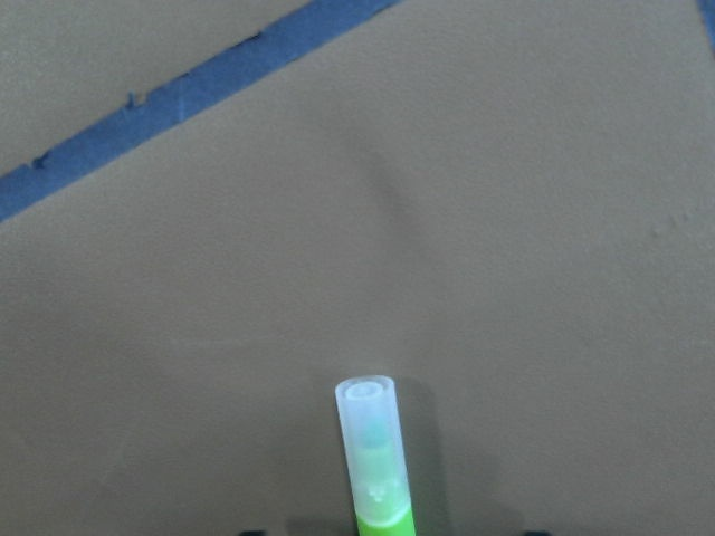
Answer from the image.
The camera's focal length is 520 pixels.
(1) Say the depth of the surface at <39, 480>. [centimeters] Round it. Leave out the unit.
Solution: 15
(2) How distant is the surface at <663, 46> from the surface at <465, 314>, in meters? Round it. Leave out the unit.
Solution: 0.08
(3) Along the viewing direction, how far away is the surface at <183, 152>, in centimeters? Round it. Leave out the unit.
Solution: 13
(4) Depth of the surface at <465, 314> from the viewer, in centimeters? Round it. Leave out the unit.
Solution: 14
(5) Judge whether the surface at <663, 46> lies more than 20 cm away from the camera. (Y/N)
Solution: N
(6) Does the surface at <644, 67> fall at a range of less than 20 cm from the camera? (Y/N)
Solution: Y
